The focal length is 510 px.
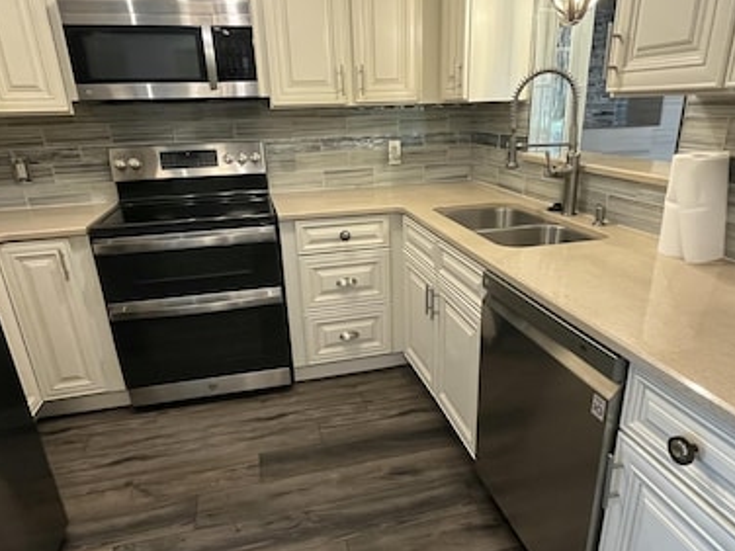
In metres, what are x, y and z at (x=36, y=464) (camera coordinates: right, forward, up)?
(-1.05, 1.61, -0.61)

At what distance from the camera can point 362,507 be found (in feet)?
6.02

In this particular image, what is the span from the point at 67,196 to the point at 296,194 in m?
1.18

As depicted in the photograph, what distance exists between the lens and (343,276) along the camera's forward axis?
101 inches

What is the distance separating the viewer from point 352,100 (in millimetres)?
2645

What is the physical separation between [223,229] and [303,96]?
31.4 inches

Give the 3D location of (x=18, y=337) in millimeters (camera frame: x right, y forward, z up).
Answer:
(-1515, 2246, -278)

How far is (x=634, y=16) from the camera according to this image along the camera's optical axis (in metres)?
1.36

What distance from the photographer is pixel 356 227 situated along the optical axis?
252 cm

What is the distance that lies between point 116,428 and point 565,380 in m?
2.10

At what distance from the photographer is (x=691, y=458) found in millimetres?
873

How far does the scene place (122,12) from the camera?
7.31ft

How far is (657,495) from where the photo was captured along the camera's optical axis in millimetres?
977

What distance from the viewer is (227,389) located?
2.57 m

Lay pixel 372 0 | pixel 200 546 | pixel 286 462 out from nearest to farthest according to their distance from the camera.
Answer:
pixel 200 546, pixel 286 462, pixel 372 0

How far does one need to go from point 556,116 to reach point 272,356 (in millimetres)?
1782

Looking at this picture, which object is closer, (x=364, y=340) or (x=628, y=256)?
(x=628, y=256)

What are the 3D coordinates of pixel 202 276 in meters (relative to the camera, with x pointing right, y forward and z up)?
(-0.76, 2.37, -0.01)

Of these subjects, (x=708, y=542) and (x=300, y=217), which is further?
(x=300, y=217)

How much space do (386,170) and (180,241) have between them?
130 cm

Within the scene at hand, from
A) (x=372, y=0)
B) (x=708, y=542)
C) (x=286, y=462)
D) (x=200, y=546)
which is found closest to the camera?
(x=708, y=542)

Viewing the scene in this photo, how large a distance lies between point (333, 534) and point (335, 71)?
6.91 ft

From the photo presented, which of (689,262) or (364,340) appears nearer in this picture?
(689,262)
